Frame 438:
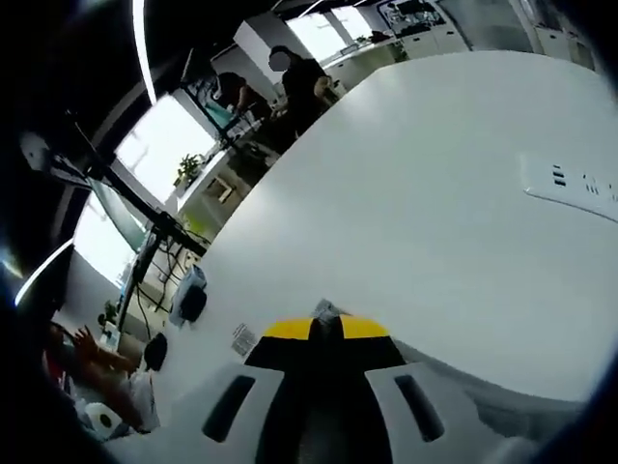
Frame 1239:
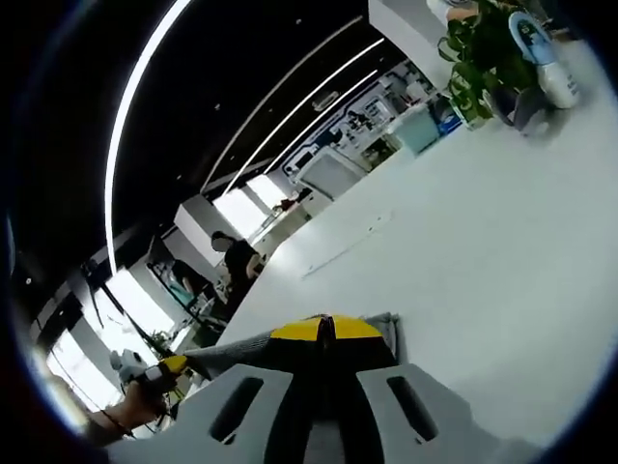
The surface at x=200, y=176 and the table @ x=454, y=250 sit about 483 cm from each other.
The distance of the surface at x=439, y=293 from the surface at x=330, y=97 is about 602 cm.
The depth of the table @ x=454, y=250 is 22 cm.
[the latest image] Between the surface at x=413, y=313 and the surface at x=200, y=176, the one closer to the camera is the surface at x=413, y=313.
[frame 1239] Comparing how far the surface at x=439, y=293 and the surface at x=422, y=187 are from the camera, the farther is the surface at x=422, y=187.
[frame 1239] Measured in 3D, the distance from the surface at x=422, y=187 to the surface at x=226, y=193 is 536 cm.
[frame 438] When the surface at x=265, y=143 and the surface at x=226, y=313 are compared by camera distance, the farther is the surface at x=265, y=143.
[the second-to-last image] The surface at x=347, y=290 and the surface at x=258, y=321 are 10 cm apart.
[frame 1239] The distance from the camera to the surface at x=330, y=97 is 495 cm.
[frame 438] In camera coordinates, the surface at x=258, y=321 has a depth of 18 cm.
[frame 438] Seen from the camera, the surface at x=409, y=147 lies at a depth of 21 cm.
